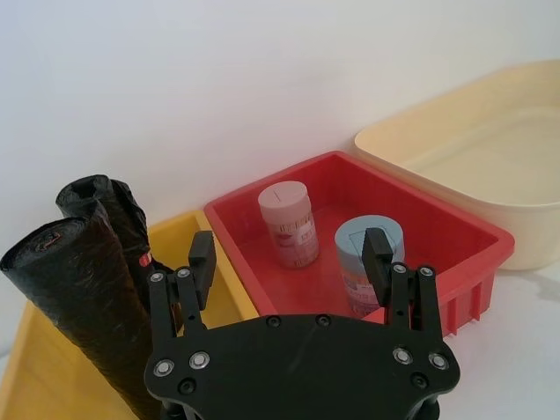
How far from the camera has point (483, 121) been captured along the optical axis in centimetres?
55.0

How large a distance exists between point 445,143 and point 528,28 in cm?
22.7

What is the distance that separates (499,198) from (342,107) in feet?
0.735

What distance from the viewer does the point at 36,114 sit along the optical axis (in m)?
0.298

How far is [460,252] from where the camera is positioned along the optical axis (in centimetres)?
28.3

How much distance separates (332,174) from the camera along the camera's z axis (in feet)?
1.444

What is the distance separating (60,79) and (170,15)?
11.4 centimetres

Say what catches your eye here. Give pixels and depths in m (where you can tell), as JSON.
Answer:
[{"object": "garbage bag", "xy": [77, 298], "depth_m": 0.192}, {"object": "yellow bin", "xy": [187, 236]}]

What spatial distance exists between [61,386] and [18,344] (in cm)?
5.1

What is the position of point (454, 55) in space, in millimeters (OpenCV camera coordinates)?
(251, -223, 495)

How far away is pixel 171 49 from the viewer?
0.330 m

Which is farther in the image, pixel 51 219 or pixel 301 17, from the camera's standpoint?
pixel 301 17

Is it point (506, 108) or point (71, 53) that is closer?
point (71, 53)

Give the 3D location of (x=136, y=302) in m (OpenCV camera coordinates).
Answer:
(-0.095, 0.061, 0.228)

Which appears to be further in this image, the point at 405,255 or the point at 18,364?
the point at 405,255

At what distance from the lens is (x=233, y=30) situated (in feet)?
1.152

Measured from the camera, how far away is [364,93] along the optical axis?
452 millimetres

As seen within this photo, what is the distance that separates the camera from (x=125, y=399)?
247mm
